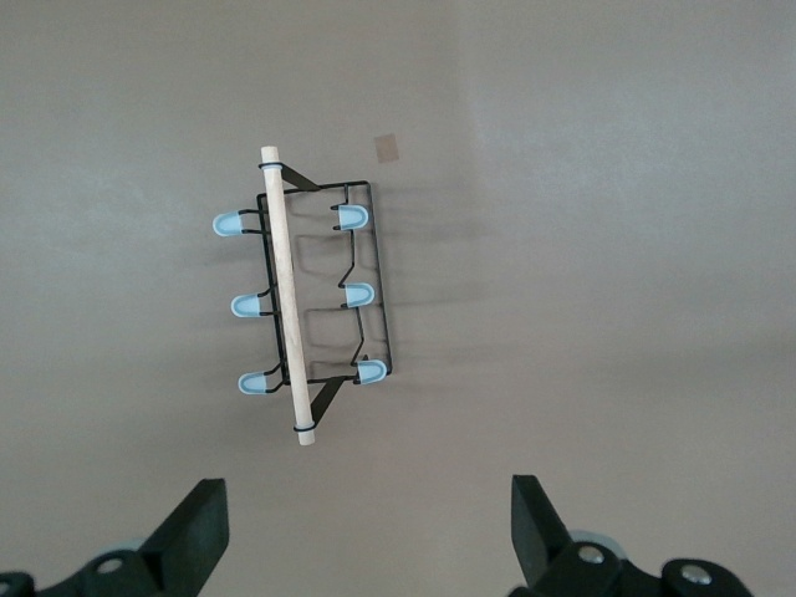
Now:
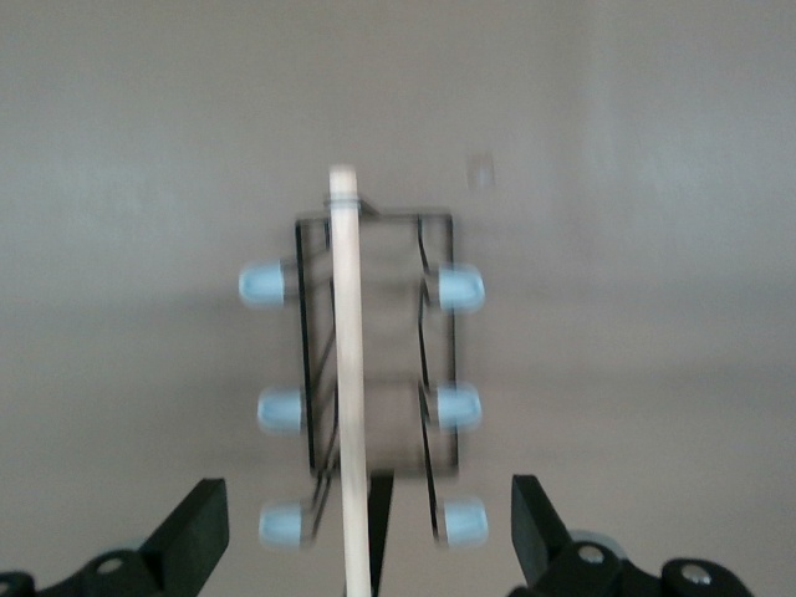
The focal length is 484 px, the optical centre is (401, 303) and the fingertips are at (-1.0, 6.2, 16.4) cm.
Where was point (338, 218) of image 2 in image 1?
[268, 177]
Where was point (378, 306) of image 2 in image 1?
[322, 252]
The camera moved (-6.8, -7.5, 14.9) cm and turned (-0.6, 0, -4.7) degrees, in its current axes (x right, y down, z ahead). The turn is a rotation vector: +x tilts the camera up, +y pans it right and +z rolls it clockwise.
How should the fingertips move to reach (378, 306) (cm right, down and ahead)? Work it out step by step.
Match in image 1: (322, 252)
Lens distortion: small
With the camera's turn undone = (322, 252) rotated by (0.6, 0, 4.7) degrees = (327, 241)
Disparity in y = 241 - 306 = -65 px
Pixels from centre = 241 - 303 = -62 px
Depth = (focal length * move down - pixels from centre * move ahead) / disparity = (484 * (-7.5) - (-62) * 14.9) / (-65) = (-3630 - (-923.8)) / (-65) = -2706.2 / (-65) = 41.6 cm
Right of the camera = (x - centre x) * depth / focal length = (378 - 401) * 41.6 / 484 = -2.0 cm
Down from the camera = (y - centre y) * depth / focal length = (306 - 303) * 41.6 / 484 = 0.3 cm
From the fingertips = (right, down, depth) - fingertips = (-2.0, 0.3, 41.6) - (-1.0, 6.2, 16.4) = (-1.0, -5.9, 25.2) cm
If I closed now, would that point be between the fingertips? no
